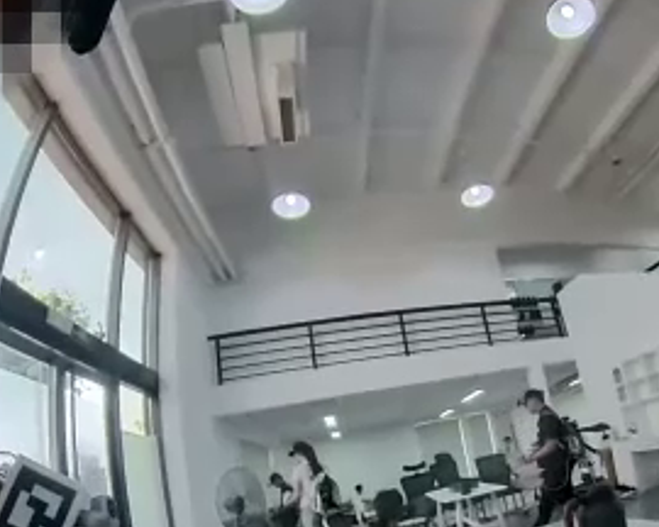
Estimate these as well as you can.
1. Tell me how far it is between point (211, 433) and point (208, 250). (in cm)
about 270.3 centimetres
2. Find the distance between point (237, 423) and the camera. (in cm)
about 601.5 centimetres
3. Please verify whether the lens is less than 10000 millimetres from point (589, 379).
yes
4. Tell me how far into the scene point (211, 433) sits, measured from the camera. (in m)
about 5.010 metres
